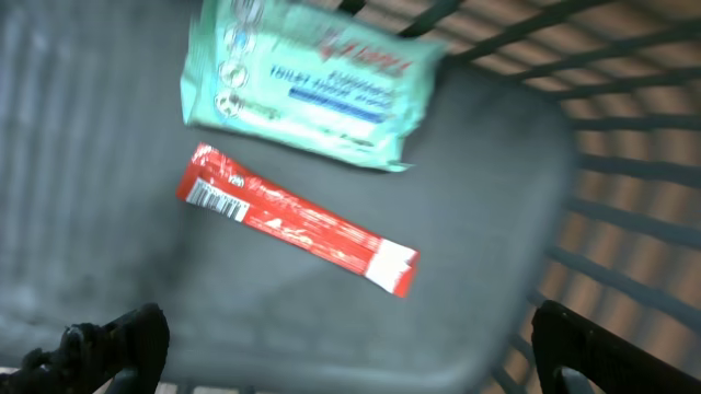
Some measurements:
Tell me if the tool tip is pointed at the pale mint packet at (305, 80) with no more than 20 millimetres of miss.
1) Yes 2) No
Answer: 2
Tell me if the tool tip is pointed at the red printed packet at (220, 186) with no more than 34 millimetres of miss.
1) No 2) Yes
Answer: 1
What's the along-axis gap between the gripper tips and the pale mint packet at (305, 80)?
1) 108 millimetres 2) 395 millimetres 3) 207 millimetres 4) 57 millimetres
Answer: 1
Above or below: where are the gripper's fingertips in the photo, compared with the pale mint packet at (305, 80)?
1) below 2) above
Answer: 1
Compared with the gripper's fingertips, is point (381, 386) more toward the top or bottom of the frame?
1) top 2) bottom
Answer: 2
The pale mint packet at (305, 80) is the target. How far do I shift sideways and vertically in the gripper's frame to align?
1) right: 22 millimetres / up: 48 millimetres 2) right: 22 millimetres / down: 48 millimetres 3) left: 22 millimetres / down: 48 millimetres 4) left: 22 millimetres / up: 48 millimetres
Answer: 4
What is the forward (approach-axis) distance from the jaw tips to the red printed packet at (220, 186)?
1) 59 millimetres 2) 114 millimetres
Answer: 2
